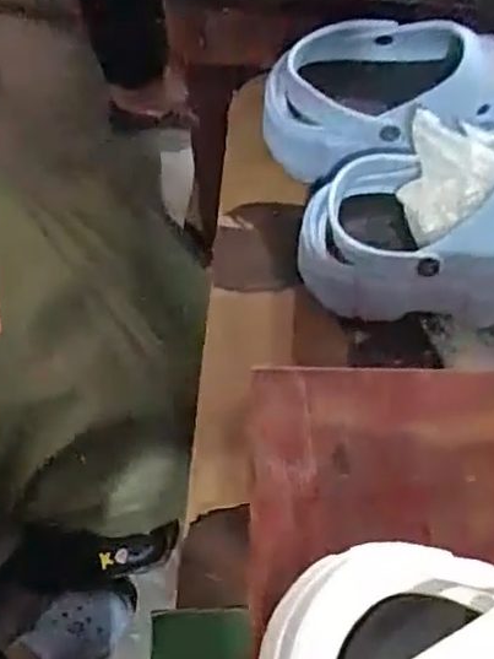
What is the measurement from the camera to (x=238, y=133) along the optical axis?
68.1 centimetres

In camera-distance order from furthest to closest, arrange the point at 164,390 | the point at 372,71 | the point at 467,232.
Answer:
the point at 164,390, the point at 372,71, the point at 467,232

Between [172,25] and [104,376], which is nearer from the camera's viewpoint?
[172,25]

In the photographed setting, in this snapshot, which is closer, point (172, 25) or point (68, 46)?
point (172, 25)

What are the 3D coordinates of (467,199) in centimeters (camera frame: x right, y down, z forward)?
(15.0, -8.6, 54.6)

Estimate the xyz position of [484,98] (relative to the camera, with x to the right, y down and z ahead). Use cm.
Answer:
(17.2, -16.4, 59.4)

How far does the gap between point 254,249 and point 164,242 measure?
0.405m

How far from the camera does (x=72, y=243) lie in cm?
104.3

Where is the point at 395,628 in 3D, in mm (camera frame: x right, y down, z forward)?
(51, 102, 251)

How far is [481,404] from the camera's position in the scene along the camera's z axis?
33.2cm

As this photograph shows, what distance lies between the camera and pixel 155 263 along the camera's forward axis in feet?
3.385

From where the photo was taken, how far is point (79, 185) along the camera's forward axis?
1133mm

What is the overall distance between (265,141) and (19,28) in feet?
3.176

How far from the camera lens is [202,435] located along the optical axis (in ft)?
1.974

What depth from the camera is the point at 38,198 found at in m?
1.103

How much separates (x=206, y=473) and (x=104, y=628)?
66.5 cm

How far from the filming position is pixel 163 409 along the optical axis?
3.242ft

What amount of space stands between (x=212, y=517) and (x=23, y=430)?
20.42 inches

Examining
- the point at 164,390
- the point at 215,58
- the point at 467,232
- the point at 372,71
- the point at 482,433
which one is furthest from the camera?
the point at 164,390

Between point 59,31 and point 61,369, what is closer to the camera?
point 61,369

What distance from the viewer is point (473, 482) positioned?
325 mm

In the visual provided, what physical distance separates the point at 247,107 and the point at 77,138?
33.37 inches

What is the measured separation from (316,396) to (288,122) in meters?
0.357
